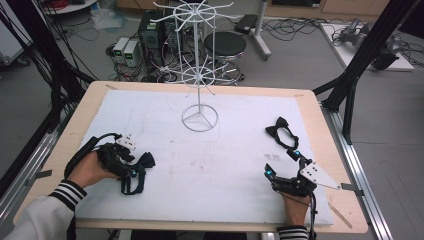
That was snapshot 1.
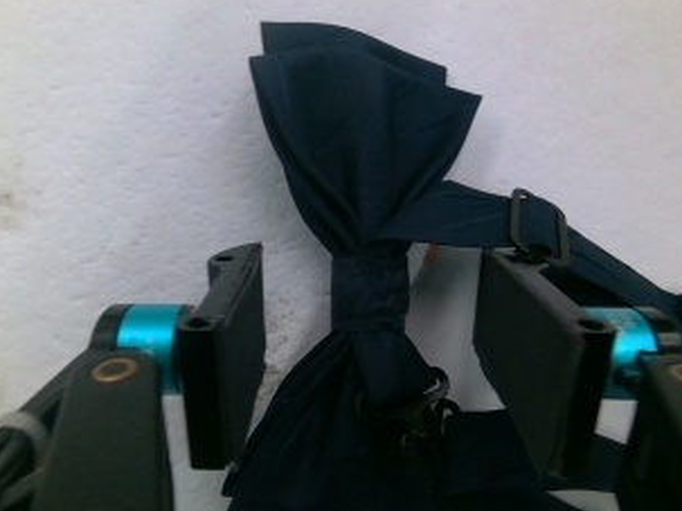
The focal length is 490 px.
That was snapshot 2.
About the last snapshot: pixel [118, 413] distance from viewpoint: 0.057 m
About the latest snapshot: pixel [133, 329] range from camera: 0.075 m
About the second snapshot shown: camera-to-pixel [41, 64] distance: 0.126 m
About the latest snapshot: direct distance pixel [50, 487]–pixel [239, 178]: 0.088 m
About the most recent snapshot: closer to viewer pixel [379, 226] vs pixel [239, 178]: Pixel [379, 226]
